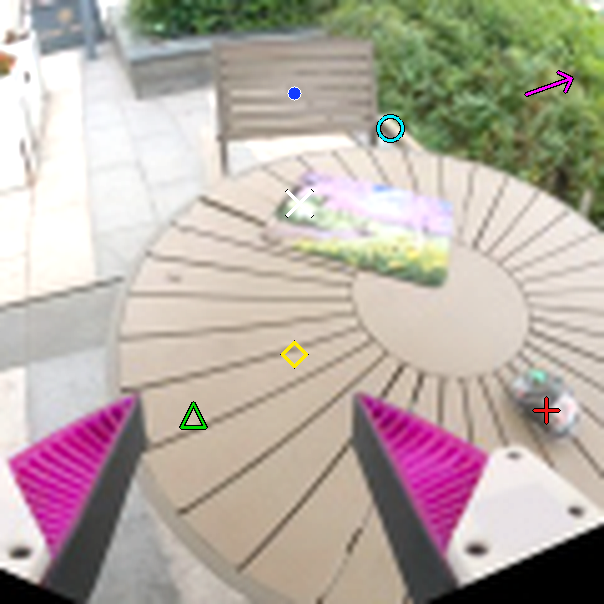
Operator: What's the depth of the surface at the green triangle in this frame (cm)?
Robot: Looks like 43.6 centimetres.
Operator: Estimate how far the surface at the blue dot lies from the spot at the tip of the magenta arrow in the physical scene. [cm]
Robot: It's about 185.1 centimetres.
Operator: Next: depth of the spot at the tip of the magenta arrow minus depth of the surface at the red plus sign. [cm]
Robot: Looks like 148.9 centimetres.
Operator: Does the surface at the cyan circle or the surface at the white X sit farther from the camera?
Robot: It would be the surface at the cyan circle.
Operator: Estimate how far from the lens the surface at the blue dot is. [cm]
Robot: 119.6 centimetres.
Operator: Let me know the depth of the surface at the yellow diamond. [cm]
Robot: Estimated at 50.2 centimetres.
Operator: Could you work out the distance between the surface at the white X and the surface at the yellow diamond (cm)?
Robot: 30.0 centimetres
